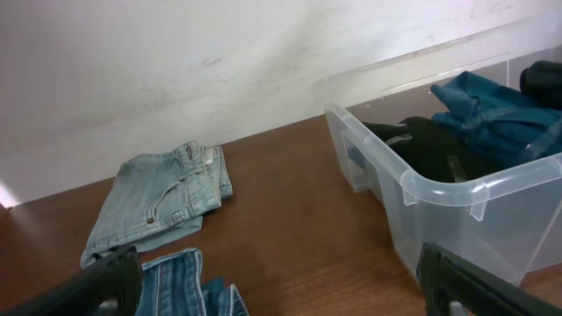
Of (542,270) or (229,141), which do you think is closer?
(542,270)

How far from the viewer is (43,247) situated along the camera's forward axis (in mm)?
463

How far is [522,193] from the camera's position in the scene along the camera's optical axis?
0.169 meters

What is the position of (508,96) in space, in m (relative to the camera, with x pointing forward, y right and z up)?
(0.333, 0.268, 0.073)

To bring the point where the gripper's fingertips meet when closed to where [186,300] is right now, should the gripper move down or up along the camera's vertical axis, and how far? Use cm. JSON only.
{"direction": "down", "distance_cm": 8.0}

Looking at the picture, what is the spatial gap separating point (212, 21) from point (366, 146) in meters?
0.432

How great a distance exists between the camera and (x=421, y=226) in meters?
0.203

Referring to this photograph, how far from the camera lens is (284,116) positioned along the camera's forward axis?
0.628 meters

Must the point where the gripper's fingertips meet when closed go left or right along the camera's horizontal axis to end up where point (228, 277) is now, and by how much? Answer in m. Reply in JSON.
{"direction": "left", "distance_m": 0.058}

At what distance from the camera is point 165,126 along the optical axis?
1.979 ft

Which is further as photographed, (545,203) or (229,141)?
(229,141)

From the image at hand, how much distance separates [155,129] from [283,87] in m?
0.284

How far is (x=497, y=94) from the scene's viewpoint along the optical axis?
34.4 cm

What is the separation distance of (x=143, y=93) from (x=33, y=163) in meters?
0.292

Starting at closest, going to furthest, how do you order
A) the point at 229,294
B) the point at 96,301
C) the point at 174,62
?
the point at 96,301 < the point at 229,294 < the point at 174,62

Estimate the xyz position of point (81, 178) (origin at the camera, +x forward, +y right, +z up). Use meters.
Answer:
(0.631, -0.448, -0.044)

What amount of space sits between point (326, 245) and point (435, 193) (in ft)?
0.594

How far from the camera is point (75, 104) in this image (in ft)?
1.837

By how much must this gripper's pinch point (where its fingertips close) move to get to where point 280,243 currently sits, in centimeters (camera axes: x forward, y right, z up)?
(24.4, -0.1, -6.7)

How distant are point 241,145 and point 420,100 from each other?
352 mm

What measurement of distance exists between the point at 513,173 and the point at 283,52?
19.00 inches

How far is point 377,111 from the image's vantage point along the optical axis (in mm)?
413

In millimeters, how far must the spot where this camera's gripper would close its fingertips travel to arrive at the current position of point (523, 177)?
149

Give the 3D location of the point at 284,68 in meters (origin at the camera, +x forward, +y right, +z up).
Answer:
(0.582, 0.005, 0.183)

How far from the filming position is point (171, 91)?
572 millimetres

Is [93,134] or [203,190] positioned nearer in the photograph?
[203,190]

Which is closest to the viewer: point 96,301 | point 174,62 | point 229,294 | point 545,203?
point 96,301
